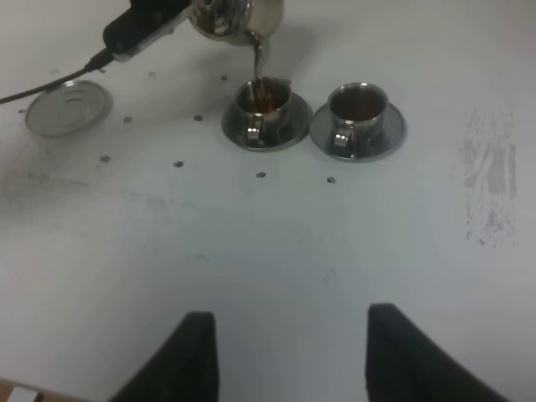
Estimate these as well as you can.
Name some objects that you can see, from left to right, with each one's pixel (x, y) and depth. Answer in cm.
- round metal lid: [71, 106]; 59.5 cm
- metal saucer: [234, 126]; 53.1 cm
- metal cup: [264, 105]; 53.2 cm
- metal cup: [357, 110]; 50.8 cm
- metal saucer: [393, 134]; 50.4 cm

